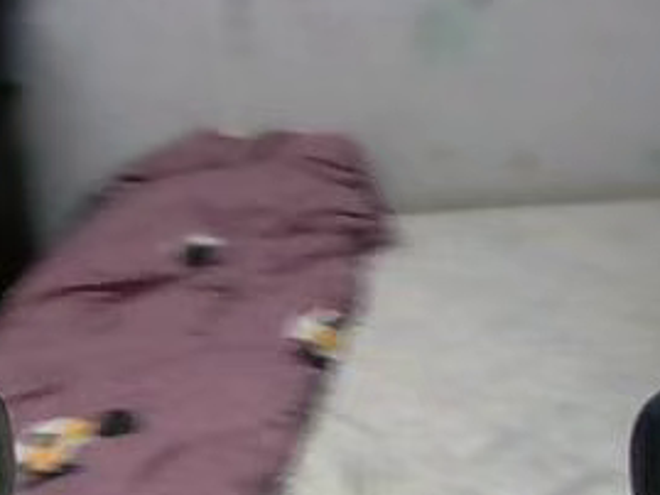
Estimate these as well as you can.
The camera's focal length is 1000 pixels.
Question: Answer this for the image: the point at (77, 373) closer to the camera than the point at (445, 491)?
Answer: No.

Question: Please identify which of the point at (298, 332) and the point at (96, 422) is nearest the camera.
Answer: The point at (96, 422).

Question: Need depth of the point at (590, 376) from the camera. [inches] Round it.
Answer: 36 inches.

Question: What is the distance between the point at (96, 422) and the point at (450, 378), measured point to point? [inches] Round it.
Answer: 13 inches.

